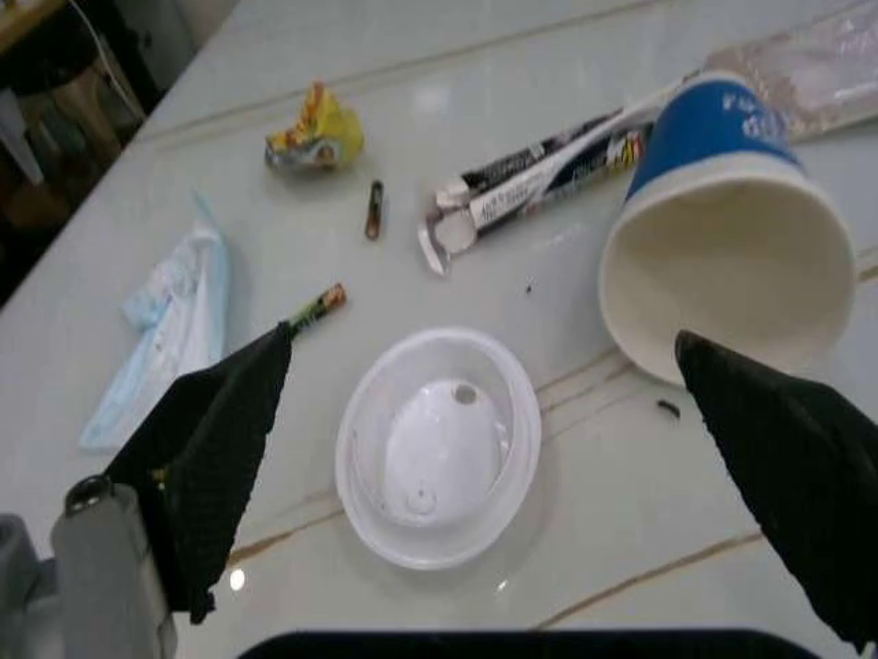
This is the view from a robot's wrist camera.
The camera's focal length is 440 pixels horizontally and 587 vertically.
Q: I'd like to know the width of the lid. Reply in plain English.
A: The lid has a width of 0.091 meters.
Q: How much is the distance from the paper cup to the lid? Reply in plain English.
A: distance from the paper cup to the lid is roughly 0.143 meters
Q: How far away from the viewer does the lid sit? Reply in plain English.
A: The lid sits 0.214 meters from the camera.
